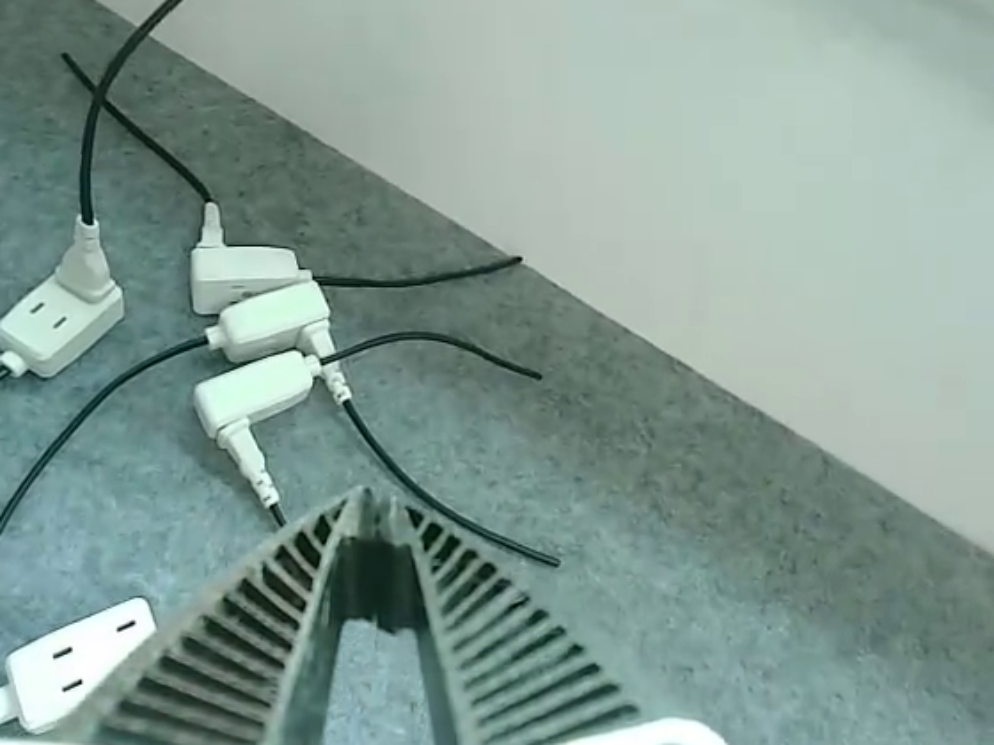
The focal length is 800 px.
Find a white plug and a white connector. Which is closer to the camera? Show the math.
White plug: at (54, 673), depth ≈ 28.3 cm
White connector: at (73, 307), depth ≈ 35.1 cm
Depths: 28.3 < 35.1
Closer to the camera: white plug
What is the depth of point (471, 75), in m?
0.394
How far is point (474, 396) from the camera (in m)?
0.410
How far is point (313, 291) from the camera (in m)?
0.380
